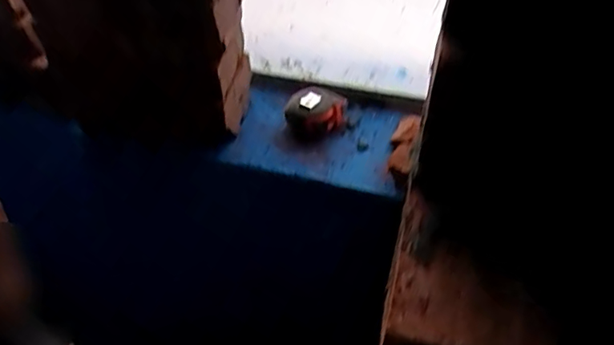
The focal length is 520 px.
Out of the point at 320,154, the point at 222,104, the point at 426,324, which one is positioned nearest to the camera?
the point at 426,324

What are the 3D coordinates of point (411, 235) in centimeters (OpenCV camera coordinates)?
(7.4, 4.5, 36.7)

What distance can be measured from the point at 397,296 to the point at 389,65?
423 mm

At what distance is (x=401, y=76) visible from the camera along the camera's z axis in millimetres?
705

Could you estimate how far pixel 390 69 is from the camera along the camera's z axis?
2.277 ft

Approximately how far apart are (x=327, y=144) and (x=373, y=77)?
0.111 metres

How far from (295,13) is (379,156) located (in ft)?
0.698

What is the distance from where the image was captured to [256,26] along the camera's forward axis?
67.7 centimetres

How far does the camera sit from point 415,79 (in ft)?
2.289

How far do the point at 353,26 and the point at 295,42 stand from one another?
0.082 meters

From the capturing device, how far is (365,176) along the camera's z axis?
0.658 metres

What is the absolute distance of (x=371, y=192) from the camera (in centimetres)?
64.4

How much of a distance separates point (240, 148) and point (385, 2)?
0.264 metres

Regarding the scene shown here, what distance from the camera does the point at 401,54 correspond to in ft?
2.236

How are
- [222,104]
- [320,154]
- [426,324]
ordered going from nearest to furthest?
[426,324] < [222,104] < [320,154]

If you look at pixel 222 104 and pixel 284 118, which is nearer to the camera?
pixel 222 104

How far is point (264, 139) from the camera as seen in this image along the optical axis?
70.0 centimetres

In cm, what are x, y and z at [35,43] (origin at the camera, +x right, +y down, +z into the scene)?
(-33.4, -15.9, 63.8)

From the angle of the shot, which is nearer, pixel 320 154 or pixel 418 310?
pixel 418 310

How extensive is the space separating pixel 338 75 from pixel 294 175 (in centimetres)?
15.8

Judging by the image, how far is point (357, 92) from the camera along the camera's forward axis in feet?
2.400

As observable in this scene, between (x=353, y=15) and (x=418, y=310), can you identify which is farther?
(x=353, y=15)

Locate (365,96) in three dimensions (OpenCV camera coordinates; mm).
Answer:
(84, -107, 734)
